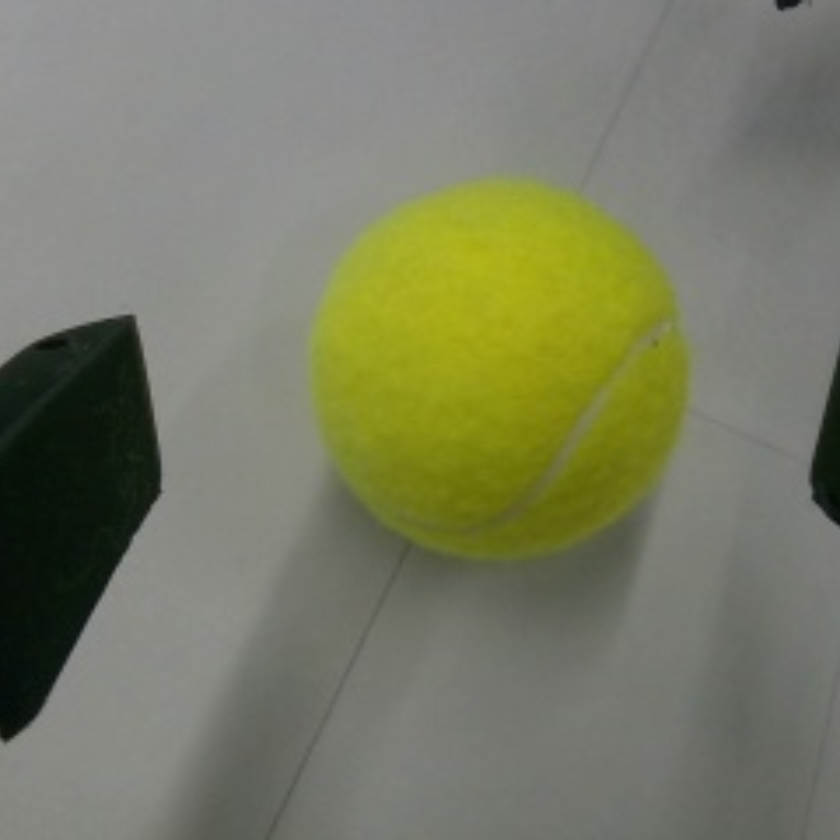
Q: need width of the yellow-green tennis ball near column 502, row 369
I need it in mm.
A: 60 millimetres
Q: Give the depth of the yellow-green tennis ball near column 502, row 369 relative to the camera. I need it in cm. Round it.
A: 11 centimetres
